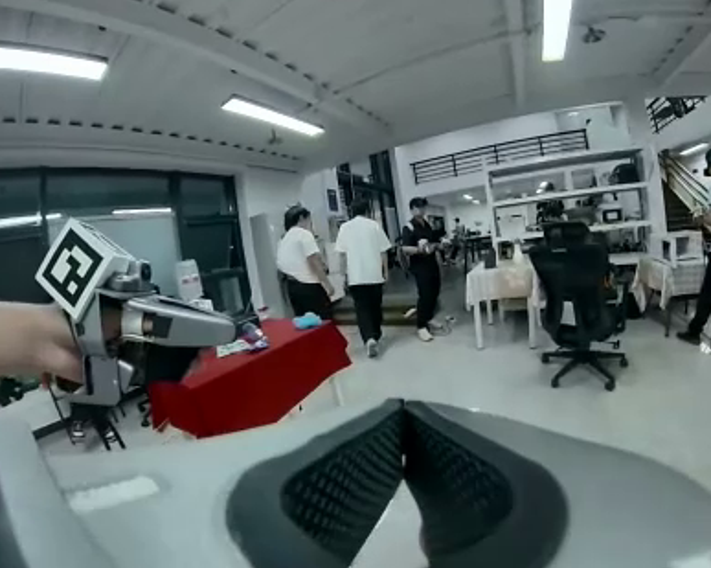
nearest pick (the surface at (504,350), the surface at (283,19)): The surface at (283,19)
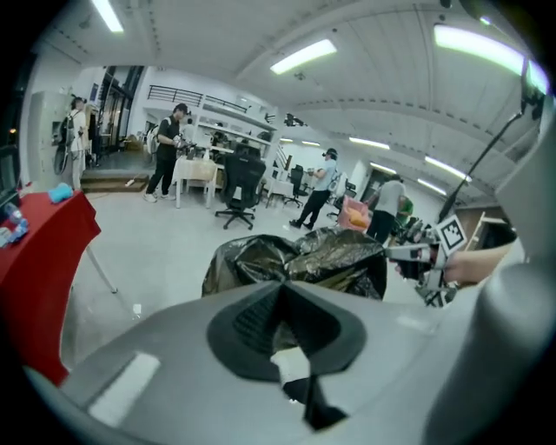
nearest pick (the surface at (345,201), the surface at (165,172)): The surface at (165,172)
